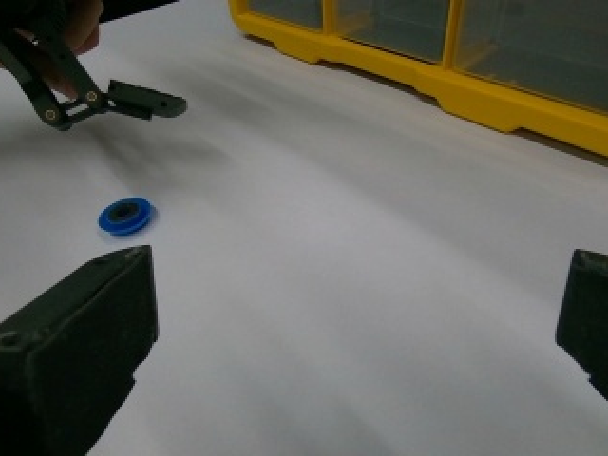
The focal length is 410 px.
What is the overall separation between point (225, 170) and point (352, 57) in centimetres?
15.8

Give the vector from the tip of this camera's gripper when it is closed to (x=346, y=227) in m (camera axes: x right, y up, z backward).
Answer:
(0.011, 0.007, -0.111)

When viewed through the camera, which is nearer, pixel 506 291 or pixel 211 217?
pixel 506 291

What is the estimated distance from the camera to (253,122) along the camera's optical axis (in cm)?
31.4

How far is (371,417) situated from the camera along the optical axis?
0.491 feet

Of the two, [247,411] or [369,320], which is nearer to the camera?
[247,411]

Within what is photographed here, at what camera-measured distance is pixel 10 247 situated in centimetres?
23.8

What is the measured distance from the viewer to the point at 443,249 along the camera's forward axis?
0.669 feet

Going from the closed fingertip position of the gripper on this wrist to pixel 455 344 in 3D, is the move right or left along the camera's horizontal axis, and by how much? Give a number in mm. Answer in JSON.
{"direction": "right", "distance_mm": 50}

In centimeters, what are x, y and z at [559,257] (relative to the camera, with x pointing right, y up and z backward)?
(12.2, -1.4, -19.3)

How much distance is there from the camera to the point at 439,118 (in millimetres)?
293

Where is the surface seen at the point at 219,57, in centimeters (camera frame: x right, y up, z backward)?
(-8.5, 17.1, -41.6)

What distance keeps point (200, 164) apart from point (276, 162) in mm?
52

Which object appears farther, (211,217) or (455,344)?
(211,217)

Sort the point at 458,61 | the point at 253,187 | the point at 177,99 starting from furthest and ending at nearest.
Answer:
1. the point at 458,61
2. the point at 253,187
3. the point at 177,99

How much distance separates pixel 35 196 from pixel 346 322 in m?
0.22

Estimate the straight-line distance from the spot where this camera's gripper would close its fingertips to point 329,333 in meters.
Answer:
0.07

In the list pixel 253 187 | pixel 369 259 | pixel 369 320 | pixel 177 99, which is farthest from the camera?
pixel 253 187

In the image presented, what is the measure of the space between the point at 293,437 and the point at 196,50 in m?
0.41

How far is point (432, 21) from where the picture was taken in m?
0.29

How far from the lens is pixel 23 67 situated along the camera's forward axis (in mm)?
215

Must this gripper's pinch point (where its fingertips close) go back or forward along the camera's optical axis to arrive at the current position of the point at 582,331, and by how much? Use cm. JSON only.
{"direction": "back", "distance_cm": 3.0}

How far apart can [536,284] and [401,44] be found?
0.22 meters

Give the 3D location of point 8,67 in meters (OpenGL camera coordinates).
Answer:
(-0.151, 0.082, -0.213)

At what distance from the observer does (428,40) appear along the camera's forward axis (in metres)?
0.30

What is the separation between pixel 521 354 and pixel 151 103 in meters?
0.22

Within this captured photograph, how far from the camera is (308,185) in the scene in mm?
252
